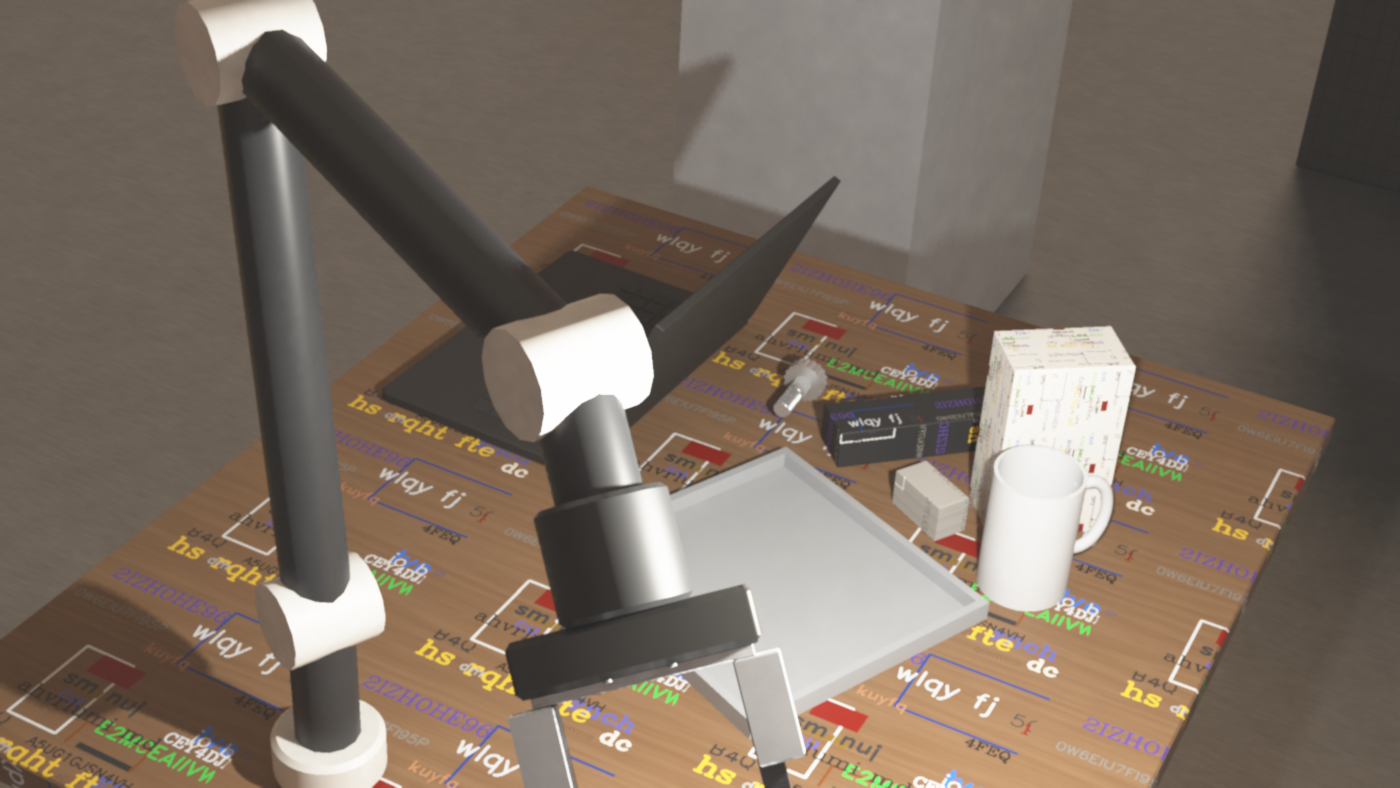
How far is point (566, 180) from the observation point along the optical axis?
363.5 cm

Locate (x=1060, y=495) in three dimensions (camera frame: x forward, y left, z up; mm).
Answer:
(1647, -291, -82)

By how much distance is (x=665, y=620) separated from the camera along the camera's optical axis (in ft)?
3.38

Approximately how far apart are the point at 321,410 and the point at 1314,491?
203.5cm

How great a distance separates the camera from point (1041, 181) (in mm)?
3342

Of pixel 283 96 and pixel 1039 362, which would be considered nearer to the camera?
pixel 283 96

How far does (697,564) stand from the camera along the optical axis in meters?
1.66

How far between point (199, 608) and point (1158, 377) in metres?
0.91

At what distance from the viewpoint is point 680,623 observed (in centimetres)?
103.0

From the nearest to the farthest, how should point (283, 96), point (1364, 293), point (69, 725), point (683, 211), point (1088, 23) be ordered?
point (283, 96) < point (69, 725) < point (683, 211) < point (1364, 293) < point (1088, 23)

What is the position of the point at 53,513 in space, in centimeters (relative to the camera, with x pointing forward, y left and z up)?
(277.4, 88.0, -16.3)

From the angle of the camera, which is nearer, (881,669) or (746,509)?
(881,669)

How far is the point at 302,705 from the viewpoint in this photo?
54.97 inches

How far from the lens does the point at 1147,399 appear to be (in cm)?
190.2

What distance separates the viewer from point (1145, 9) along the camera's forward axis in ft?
14.47

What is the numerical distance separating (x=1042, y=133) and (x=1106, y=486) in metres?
1.71

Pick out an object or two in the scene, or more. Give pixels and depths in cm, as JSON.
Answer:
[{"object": "mug", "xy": [1036, 526], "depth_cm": 159.0}]

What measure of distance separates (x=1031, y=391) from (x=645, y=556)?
68.8 cm
